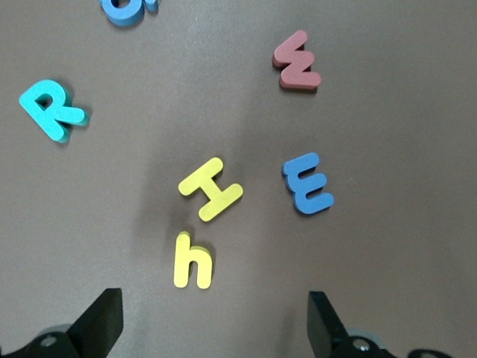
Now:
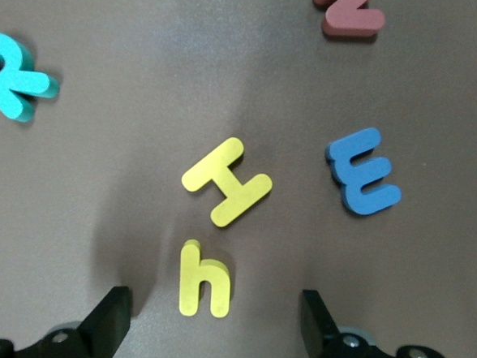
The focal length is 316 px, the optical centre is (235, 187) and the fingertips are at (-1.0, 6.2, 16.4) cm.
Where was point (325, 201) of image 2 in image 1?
[281, 204]
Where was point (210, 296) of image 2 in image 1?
[196, 273]
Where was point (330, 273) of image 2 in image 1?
[285, 257]
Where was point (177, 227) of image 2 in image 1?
[173, 222]
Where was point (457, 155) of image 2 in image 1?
[373, 173]
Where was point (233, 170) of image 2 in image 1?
[215, 180]
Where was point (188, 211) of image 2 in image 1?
[182, 210]
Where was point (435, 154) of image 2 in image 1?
[358, 172]
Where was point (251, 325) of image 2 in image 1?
[228, 295]
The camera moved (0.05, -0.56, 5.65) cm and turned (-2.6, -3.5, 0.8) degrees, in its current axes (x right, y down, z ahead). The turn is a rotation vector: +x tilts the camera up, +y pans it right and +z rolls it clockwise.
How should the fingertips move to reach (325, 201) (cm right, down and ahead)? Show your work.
Match in image 1: (281, 204)
Lens distortion: small
Corrected for the turn = (281, 204) rotated by (2.6, 3.5, -0.8) degrees = (301, 189)
Shift in x = 301 - 325 = -24 px
Pixels from centre = 301 - 235 = 66 px
Depth = (focal length * move right - pixels from centre * move ahead) / shift = (316 * 0.05 - 66 * 5.65) / (-24) = (15.8 - 372.9) / (-24) = -357.1 / (-24) = 14.9 cm
Right of the camera = (x - centre x) * depth / focal length = (325 - 235) * 14.9 / 316 = 4.2 cm
Down from the camera = (y - centre y) * depth / focal length = (201 - 187) * 14.9 / 316 = 0.7 cm
Offset = (right, down, depth) - fingertips = (4.2, 0.7, 14.9) - (-1.0, 6.2, 16.4) = (5.2, -5.5, -1.5) cm
Would the fingertips close on that exact spot? no
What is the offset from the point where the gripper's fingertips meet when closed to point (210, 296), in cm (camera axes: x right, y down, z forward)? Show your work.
Match in image 1: (196, 273)
Lens distortion: small
Corrected for the turn = (196, 273) rotated by (2.6, 3.5, -0.8) degrees = (217, 258)
Shift in y = 258 - 296 = -38 px
Pixels from centre = 258 - 187 = 71 px
Depth = (focal length * move down - pixels from centre * move ahead) / shift = (316 * (-0.56) - 71 * 5.65) / (-38) = (-176.96 - 401.15) / (-38) = -578.11 / (-38) = 15.2 cm
Right of the camera = (x - centre x) * depth / focal length = (210 - 235) * 15.2 / 316 = -1.2 cm
Down from the camera = (y - centre y) * depth / focal length = (296 - 187) * 15.2 / 316 = 5.2 cm
Offset = (right, down, depth) - fingertips = (-1.2, 5.2, 15.2) - (-1.0, 6.2, 16.4) = (-0.2, -1.0, -1.2) cm
Would the fingertips close on that exact spot? maybe
